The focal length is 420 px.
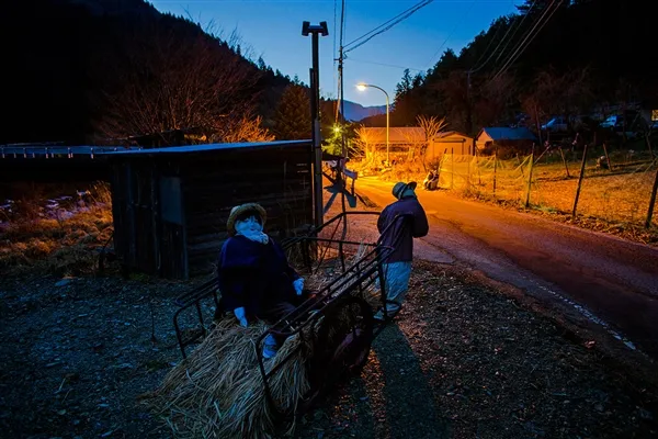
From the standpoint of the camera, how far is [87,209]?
17.4m

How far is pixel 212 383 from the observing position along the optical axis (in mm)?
3158

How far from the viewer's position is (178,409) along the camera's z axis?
321cm

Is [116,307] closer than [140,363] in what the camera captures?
No

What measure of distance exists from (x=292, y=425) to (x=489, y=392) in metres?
1.79

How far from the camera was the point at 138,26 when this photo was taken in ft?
90.1

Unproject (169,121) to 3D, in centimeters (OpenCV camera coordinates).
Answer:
(-756, -465, 1969)

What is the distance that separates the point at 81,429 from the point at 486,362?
3.68 meters

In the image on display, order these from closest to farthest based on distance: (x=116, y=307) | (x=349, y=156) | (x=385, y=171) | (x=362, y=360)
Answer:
(x=362, y=360), (x=116, y=307), (x=385, y=171), (x=349, y=156)

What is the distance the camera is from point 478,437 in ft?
10.1

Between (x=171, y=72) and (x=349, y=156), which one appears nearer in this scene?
(x=171, y=72)

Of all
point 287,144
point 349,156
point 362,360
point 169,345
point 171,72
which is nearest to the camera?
point 362,360

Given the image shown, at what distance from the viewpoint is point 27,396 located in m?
3.93

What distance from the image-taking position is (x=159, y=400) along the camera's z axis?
3.45 metres

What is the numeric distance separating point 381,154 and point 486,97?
97.6ft

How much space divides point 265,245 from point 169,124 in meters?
18.3

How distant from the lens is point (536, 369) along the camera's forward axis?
4.01 meters

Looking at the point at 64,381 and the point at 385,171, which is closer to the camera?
the point at 64,381

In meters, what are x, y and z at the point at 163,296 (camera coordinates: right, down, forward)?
(-2.72, 1.27, 6.84)

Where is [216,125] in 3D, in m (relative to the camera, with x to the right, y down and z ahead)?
(-5.45, -4.55, 20.16)

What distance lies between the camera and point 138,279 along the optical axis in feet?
26.3

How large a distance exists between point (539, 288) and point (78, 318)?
6968 mm

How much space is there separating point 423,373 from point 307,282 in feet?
5.20
